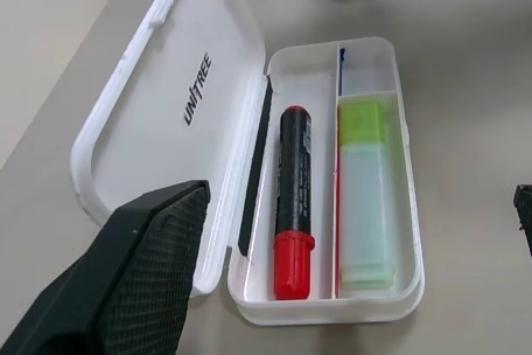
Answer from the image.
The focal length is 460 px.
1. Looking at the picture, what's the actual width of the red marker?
16 millimeters
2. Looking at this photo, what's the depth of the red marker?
213 millimeters
